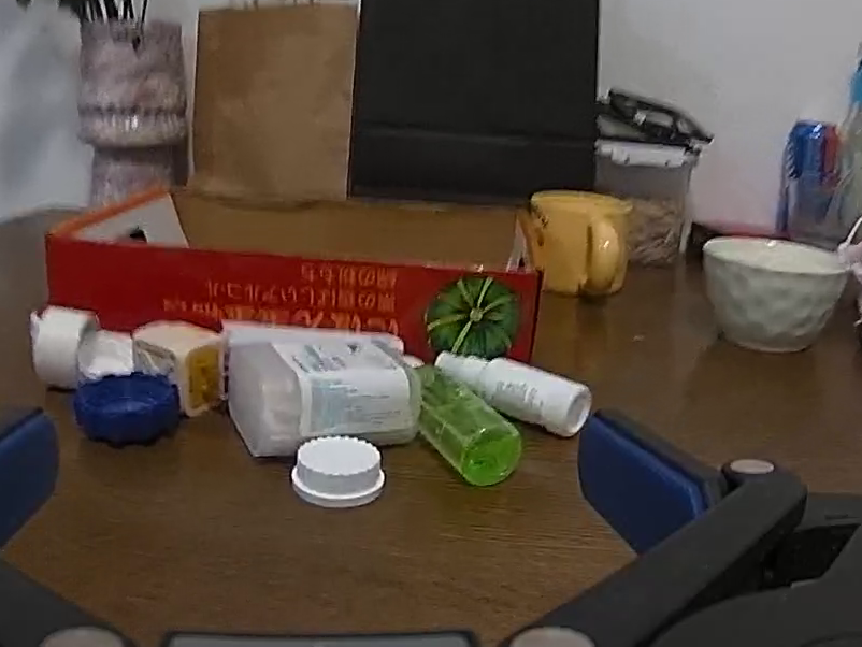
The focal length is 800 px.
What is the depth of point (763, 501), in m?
0.078
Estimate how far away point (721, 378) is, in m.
0.482
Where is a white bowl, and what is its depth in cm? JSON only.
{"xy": [774, 290], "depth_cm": 50.6}
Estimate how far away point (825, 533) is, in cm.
7.5
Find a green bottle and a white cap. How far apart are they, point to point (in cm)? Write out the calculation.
Green bottle: at (468, 427), depth ≈ 35.9 cm
White cap: at (339, 473), depth ≈ 33.8 cm
Gap in the image plane ≈ 6.2 cm
Depth gap = 35.9 - 33.8 = 2.1 cm
Straight-line distance = √(gap in the image plane² + depth gap²) = √(6.2² + 2.1²) = 6.5 cm
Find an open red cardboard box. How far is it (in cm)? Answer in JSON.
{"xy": [288, 290], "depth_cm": 51.0}
